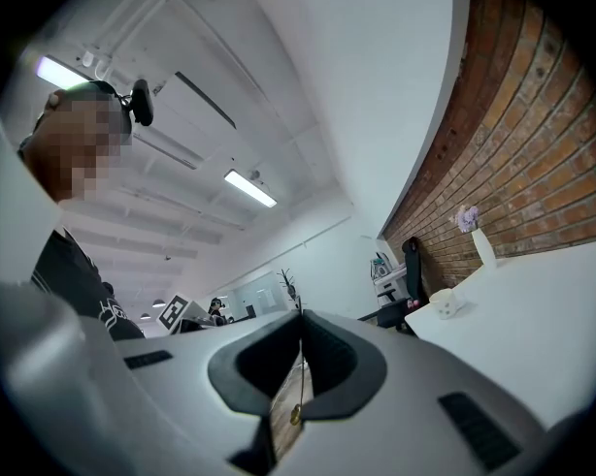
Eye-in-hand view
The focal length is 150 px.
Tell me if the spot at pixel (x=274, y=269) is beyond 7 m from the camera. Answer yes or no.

No

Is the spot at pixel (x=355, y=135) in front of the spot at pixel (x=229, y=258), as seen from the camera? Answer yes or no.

Yes

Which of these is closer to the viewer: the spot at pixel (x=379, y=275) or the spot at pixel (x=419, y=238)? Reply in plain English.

For the spot at pixel (x=379, y=275) versus the spot at pixel (x=419, y=238), closer to the camera is the spot at pixel (x=419, y=238).

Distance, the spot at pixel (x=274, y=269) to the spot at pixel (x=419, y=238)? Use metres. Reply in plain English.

The vector from the spot at pixel (x=274, y=269) to the spot at pixel (x=419, y=238) has a length of 3.14 m.

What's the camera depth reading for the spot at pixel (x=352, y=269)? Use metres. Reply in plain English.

The spot at pixel (x=352, y=269) is at a depth of 2.93 m.

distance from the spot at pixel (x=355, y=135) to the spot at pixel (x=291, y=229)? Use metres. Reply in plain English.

The spot at pixel (x=355, y=135) and the spot at pixel (x=291, y=229) sit about 2.74 m from each other.

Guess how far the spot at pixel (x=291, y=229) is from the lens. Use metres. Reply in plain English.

The z-distance from the camera to the spot at pixel (x=291, y=229) is 3.68 m.

